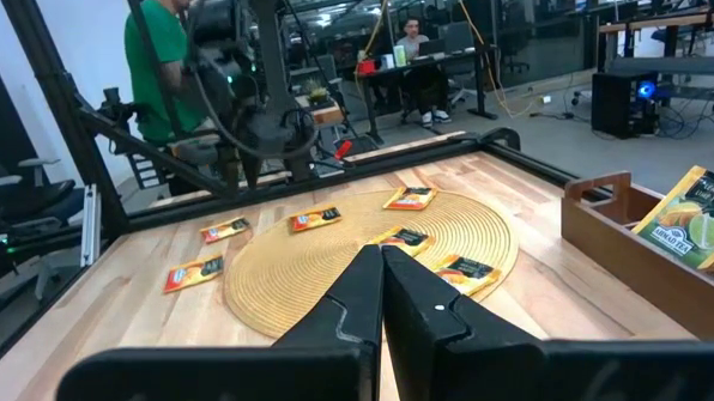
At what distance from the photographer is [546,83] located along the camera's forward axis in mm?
4521

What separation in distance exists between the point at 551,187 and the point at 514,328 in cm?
57.2

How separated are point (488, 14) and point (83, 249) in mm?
4574

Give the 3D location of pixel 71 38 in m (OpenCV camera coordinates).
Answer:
(-2.471, -1.399, 3.286)

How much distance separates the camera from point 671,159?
7.966ft

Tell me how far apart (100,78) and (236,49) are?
12.169ft

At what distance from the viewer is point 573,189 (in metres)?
0.42

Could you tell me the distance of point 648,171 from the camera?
7.721 feet

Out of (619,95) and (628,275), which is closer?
(628,275)

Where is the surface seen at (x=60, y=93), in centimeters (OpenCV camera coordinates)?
(-49.6, -17.8, 63.5)

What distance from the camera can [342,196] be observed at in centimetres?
69.7

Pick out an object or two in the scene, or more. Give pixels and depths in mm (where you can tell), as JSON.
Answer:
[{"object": "green-yellow sachet", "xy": [694, 220], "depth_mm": 309}, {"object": "mat", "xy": [327, 274]}, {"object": "tray", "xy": [622, 250], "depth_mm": 349}]

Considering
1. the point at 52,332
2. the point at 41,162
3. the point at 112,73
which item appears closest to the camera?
the point at 52,332

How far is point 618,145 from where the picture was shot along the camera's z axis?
2.83 metres

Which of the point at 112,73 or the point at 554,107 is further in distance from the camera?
the point at 554,107

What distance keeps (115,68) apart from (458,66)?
3.47 metres

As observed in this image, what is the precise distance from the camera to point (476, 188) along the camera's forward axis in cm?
61.7

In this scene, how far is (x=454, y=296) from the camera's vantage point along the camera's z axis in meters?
0.07
